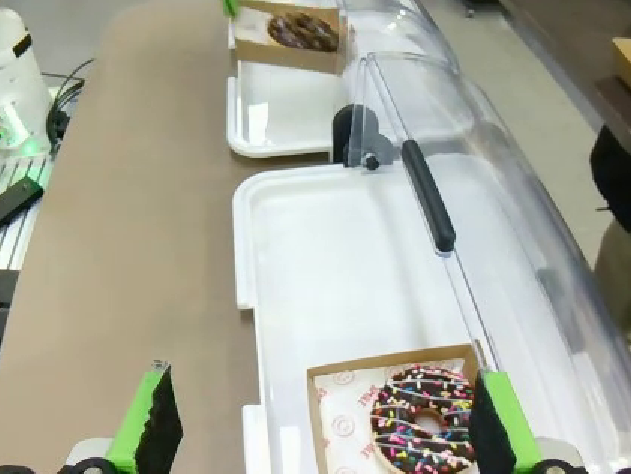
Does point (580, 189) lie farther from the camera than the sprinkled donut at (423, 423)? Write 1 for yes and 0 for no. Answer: 1
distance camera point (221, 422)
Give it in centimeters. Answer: 43.6 cm
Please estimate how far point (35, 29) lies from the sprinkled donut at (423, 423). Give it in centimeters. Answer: 345.6 cm
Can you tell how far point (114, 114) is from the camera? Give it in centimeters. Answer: 74.6 cm
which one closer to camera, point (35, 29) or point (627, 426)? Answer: Point (627, 426)
